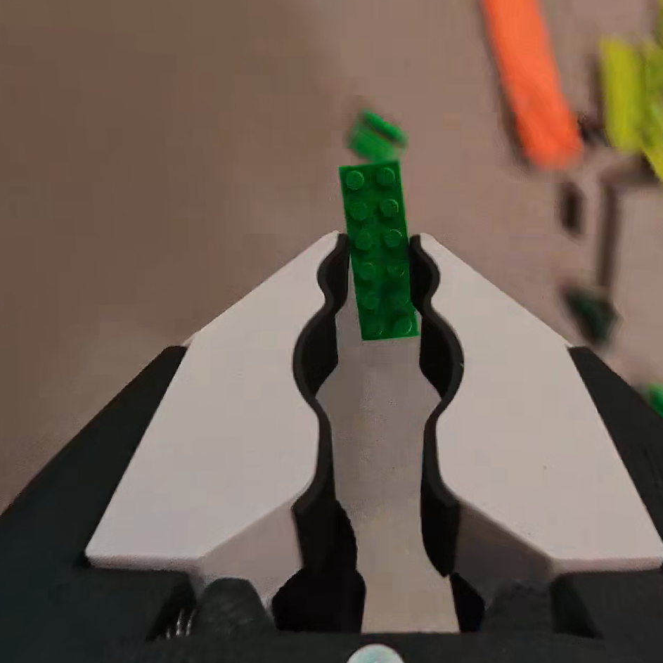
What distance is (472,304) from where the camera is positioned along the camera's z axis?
0.339 ft

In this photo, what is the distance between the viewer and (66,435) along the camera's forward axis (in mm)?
215

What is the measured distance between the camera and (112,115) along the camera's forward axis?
0.201 meters

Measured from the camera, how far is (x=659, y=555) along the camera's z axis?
0.207 feet

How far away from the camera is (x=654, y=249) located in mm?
183

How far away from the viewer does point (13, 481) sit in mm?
218
